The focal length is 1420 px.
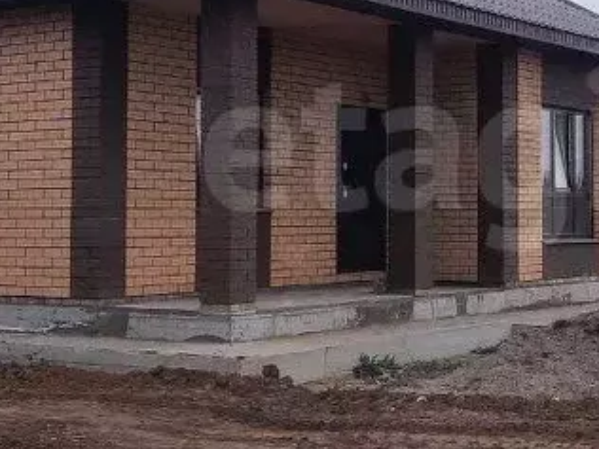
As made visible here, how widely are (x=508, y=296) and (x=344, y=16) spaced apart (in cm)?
369

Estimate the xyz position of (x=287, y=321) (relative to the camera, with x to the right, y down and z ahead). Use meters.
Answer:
(-0.10, 0.80, 11.93)

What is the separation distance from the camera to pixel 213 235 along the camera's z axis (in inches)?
459

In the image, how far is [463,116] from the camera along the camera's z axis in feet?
51.7

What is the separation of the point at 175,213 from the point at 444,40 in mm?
3884

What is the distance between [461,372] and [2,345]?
386 centimetres

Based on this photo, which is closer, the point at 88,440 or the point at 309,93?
the point at 88,440

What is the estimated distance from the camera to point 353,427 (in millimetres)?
9315

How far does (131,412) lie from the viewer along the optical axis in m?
9.76

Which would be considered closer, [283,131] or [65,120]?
[65,120]

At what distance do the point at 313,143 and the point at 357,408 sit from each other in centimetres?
565

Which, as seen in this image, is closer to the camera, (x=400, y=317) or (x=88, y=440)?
(x=88, y=440)

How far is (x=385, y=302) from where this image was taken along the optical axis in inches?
521

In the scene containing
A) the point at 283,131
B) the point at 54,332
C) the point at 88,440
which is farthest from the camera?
the point at 283,131

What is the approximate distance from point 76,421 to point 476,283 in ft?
22.9

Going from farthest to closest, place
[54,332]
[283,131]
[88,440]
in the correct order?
[283,131] → [54,332] → [88,440]

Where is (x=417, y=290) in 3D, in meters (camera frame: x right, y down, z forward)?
(1.16, 0.65, 13.82)

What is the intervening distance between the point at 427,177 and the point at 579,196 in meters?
3.61

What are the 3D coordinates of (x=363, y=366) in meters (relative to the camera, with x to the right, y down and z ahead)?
(0.54, 1.19, 11.96)

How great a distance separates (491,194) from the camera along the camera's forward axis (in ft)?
50.4

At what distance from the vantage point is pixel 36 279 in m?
12.6

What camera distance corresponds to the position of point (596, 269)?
1733 centimetres

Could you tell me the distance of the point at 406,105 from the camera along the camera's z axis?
46.0 feet
